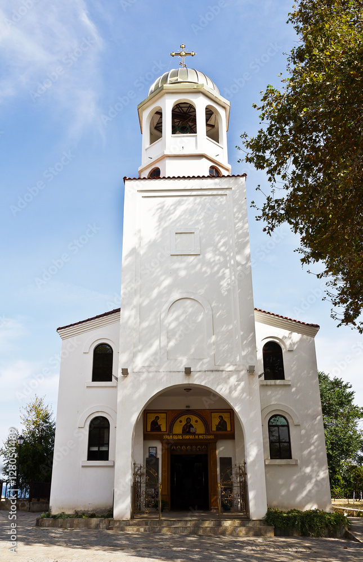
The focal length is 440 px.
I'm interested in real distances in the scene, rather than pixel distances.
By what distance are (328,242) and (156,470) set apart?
10.2 metres

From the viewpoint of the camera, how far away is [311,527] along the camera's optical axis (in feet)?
40.8

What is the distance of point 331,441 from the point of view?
1016 inches

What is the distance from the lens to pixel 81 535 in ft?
38.6

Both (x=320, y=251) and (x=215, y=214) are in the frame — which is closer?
(x=320, y=251)

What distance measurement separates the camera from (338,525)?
12516 mm

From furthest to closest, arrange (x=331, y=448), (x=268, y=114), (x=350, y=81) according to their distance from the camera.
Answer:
1. (x=331, y=448)
2. (x=268, y=114)
3. (x=350, y=81)

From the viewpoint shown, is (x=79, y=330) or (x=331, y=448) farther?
(x=331, y=448)

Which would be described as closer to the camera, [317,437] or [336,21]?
[336,21]

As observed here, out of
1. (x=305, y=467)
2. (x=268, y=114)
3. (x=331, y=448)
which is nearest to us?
(x=268, y=114)

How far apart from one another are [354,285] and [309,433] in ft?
22.3

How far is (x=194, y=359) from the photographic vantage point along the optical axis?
1425 cm

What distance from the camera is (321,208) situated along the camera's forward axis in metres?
10.1

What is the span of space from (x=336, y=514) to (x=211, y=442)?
4.63m

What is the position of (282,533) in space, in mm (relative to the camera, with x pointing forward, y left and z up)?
(12312, -2798, -7025)

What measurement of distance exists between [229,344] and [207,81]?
11.5m

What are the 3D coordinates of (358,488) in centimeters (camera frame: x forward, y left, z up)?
(2409, -963, -1130)

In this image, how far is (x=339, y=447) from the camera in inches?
1021

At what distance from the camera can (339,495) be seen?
991 inches

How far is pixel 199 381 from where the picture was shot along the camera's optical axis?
45.7 feet

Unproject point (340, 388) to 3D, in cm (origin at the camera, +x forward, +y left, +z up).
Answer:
(2920, -1049, -706)

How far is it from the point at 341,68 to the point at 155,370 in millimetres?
9720

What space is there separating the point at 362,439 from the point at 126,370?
19.2 meters
